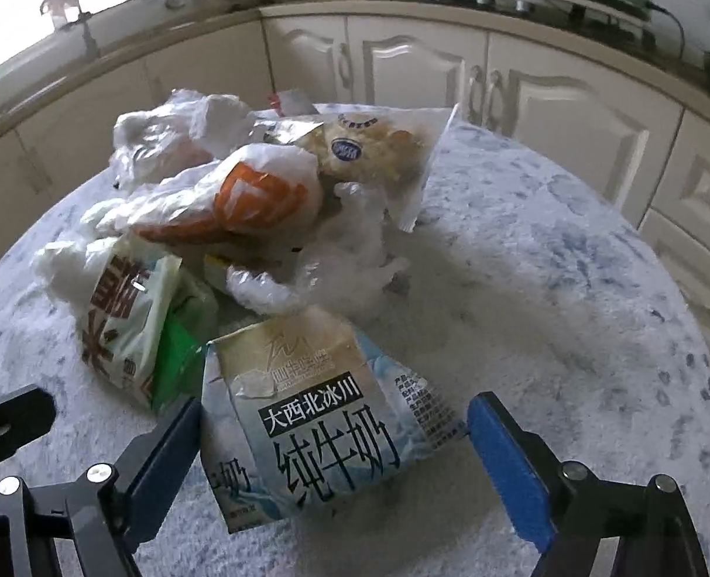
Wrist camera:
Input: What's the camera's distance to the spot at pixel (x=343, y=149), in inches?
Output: 6.0 in
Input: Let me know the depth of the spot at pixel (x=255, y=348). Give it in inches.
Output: 4.5 in
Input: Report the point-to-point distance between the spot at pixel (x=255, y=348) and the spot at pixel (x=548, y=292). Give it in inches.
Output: 5.7 in
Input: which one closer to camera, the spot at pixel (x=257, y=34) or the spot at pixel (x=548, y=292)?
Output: The spot at pixel (x=548, y=292)
